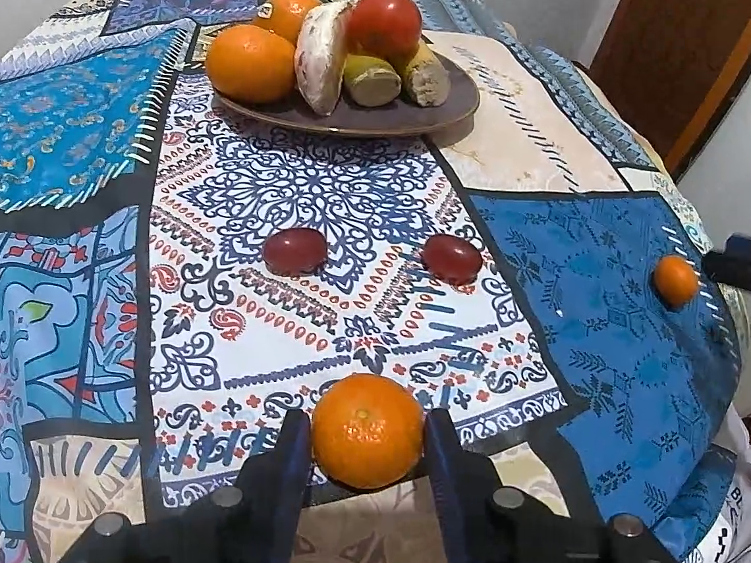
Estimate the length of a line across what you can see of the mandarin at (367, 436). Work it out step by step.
Physical span ≈ 3.7 cm
Opposite edges: (367, 373), (367, 491)
Span in pixels = 491 − 373 = 118 px
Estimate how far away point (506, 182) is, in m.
0.235
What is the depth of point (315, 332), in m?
0.163
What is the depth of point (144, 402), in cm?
13.8
